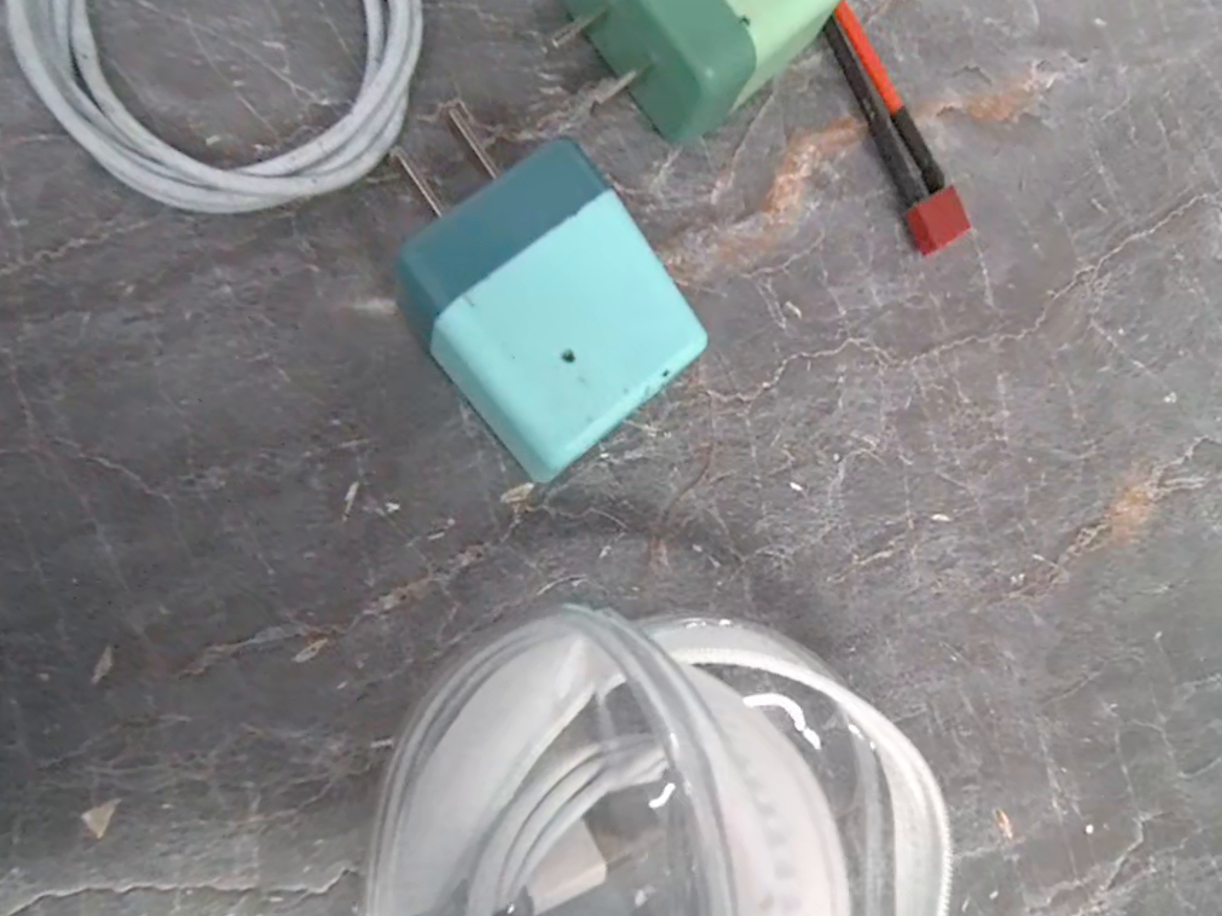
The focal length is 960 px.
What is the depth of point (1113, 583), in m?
0.239
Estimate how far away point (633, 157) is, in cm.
20.7
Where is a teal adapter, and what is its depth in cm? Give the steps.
Pixel: (554, 316)
Edge pixels: (453, 379), (641, 235)
Size in the image = √((641 - 453)² + (379 - 235)²) = 237 px
True size ≈ 4.2 cm
Distance = focal length · true size / size in the image = 960 · 4.2 / 237 = 17.0 cm
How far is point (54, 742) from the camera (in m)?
0.164
